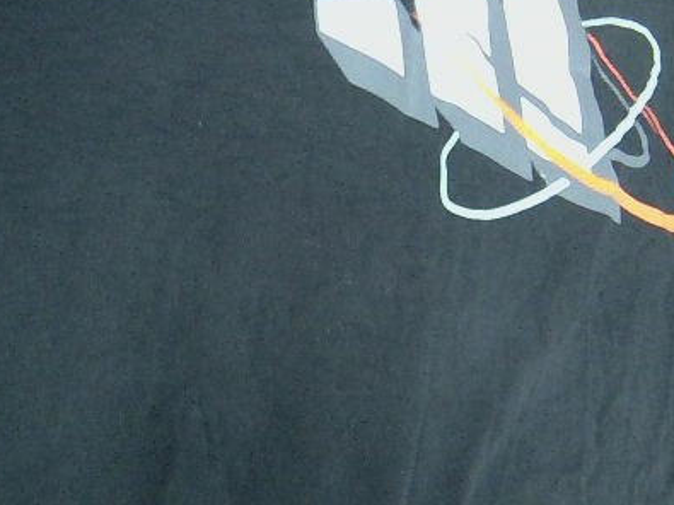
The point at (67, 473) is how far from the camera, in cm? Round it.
22 centimetres

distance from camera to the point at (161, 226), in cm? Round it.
25 centimetres

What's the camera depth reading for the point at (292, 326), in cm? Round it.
26 centimetres

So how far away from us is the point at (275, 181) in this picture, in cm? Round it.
27 centimetres

